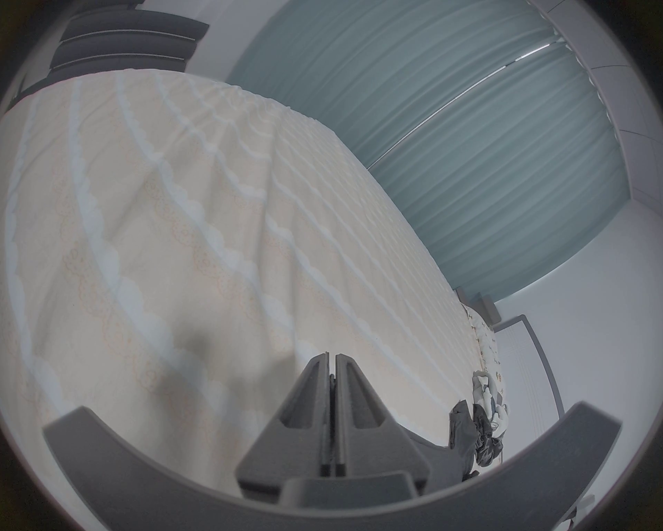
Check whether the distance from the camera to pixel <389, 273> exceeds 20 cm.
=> yes
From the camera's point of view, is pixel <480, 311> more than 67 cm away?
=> yes
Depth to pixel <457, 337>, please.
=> 59.7 cm
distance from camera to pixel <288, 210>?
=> 22.5 cm
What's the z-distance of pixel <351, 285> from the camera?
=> 24.2 cm
